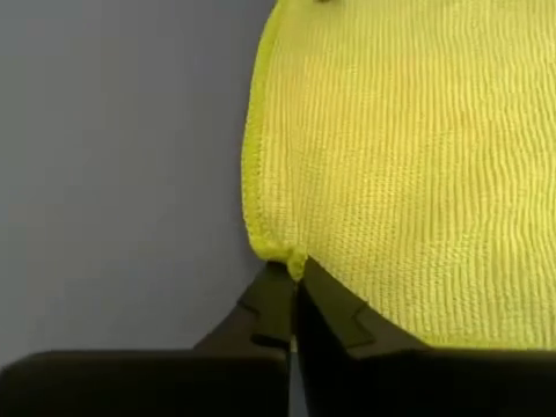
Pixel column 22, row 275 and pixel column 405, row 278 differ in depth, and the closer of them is pixel column 22, row 275.
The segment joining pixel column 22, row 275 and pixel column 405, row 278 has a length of 11.6 centimetres.
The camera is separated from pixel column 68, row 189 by 10.6 centimetres.
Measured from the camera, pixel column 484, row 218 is 13.4 centimetres away.
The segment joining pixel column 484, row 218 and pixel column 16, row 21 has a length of 17.4 centimetres.
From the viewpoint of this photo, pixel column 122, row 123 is 11.5 centimetres away.
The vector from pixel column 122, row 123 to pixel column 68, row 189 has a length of 2.6 centimetres.
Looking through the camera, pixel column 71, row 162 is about 10.9 centimetres away.
